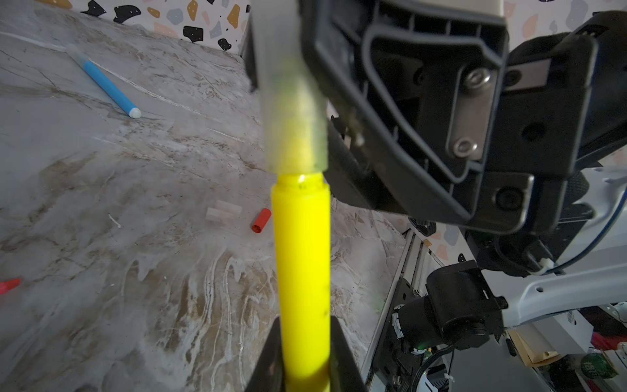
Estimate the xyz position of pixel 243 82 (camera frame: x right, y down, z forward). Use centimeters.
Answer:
(-17.4, -30.3, 58.0)

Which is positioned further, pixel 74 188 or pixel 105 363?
pixel 74 188

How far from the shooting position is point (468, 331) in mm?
273

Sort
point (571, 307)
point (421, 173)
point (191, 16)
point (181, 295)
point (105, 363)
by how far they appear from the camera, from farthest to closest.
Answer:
point (191, 16) > point (571, 307) > point (181, 295) > point (105, 363) > point (421, 173)

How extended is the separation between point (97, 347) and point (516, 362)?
0.78 metres

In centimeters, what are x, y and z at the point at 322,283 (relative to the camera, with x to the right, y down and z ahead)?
(0.3, 1.9, 5.7)

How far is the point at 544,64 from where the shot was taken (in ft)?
0.25

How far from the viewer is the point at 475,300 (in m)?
0.27

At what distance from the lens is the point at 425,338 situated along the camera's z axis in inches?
12.69

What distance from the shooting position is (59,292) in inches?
7.04

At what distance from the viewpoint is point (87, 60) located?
0.33m

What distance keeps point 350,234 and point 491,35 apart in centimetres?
39.9

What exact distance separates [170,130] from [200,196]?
125 mm

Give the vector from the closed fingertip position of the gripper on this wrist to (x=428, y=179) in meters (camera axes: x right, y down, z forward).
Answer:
(0.037, -0.058, -0.028)

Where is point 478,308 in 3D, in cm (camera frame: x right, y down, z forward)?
(20.3, 11.5, 26.6)

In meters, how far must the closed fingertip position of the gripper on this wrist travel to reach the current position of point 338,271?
0.29

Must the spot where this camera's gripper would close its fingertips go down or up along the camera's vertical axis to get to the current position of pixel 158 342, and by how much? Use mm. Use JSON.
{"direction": "down", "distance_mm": 61}

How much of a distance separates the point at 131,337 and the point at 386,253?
1.437ft

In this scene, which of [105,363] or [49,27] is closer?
[105,363]

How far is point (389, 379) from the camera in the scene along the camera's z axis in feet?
0.98

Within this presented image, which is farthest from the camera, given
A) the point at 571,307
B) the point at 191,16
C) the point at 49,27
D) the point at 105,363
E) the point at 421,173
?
the point at 191,16

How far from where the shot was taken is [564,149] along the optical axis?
7.1cm

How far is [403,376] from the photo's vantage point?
313 millimetres

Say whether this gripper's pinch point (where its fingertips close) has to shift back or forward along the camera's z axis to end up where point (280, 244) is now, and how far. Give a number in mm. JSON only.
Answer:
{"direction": "back", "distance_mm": 40}

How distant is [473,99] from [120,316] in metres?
0.28

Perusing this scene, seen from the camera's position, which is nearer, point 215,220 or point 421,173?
point 421,173

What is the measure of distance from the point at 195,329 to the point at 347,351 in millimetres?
201
